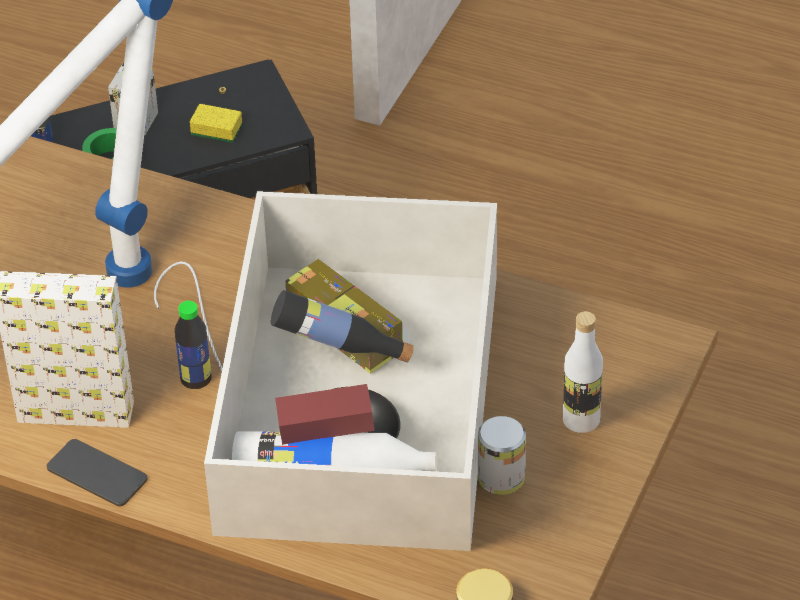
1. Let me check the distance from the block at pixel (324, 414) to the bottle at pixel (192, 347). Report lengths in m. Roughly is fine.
0.3 metres
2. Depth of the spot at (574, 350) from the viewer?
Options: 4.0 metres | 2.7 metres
4.0 metres
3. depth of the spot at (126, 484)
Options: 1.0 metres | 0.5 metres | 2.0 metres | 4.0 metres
4.0 metres
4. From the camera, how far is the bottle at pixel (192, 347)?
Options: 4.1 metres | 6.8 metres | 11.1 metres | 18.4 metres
4.1 metres
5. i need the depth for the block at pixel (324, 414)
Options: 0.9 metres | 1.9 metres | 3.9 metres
3.9 metres
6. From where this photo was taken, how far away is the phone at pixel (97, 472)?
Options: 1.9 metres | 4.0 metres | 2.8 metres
4.0 metres
